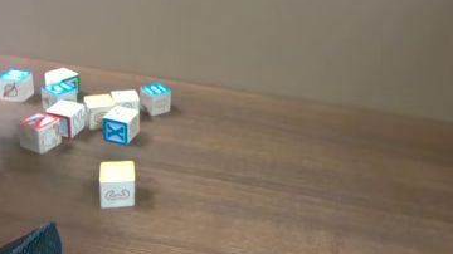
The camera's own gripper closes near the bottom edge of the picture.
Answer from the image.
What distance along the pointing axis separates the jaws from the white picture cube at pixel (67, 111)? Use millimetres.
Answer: 331 mm.
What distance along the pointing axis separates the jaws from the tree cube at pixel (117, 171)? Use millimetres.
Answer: 234 mm.
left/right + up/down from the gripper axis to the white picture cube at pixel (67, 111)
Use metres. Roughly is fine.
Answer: 0.21 m left and 0.13 m down.
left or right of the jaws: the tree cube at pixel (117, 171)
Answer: Left.
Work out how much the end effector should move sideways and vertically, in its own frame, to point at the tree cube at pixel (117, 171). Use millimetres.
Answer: 128 mm left and 140 mm down.
